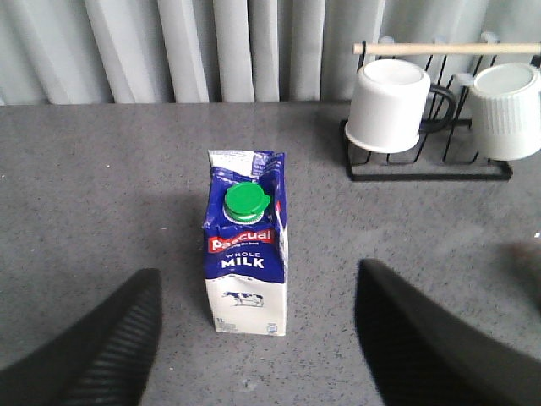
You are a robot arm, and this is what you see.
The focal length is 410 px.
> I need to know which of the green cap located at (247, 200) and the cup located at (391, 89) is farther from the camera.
the cup
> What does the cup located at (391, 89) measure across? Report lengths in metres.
about 0.125 metres
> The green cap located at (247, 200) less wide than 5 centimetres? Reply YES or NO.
YES
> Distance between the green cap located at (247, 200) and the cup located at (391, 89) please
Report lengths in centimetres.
about 25.7 centimetres
